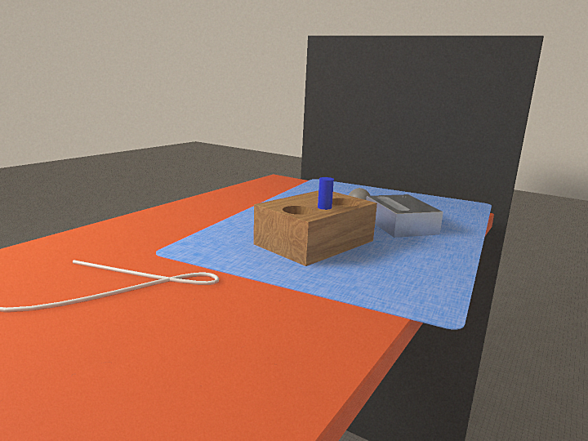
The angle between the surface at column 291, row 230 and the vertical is 0°.
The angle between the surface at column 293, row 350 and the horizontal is 0°.
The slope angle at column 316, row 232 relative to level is 90°.
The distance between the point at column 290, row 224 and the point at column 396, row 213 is 195 mm.
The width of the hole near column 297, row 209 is 42 mm.
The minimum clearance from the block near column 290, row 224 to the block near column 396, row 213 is 41 mm.
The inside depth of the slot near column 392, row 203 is 4 mm.
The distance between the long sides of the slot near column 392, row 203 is 22 mm.
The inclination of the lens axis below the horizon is 18°.
